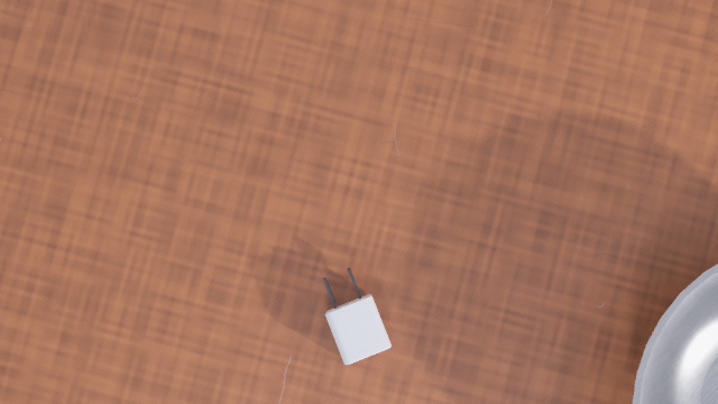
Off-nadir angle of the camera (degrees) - 3°
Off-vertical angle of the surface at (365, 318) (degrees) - 90°
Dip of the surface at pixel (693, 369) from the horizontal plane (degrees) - 9°
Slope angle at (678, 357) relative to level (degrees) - 38°
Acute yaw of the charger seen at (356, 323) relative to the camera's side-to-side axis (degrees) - 68°
